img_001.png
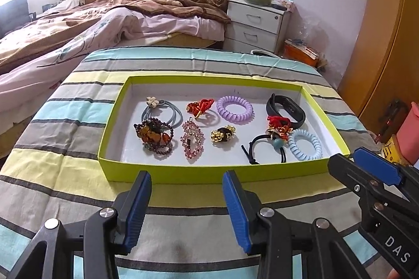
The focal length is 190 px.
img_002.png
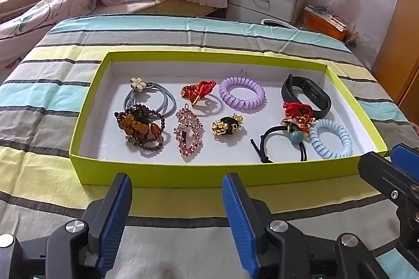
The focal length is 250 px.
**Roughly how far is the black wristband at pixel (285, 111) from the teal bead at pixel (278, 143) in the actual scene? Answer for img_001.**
9.0 cm

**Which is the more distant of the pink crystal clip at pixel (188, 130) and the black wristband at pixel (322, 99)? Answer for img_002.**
the black wristband

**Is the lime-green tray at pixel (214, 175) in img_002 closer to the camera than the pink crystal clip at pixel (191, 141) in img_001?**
yes

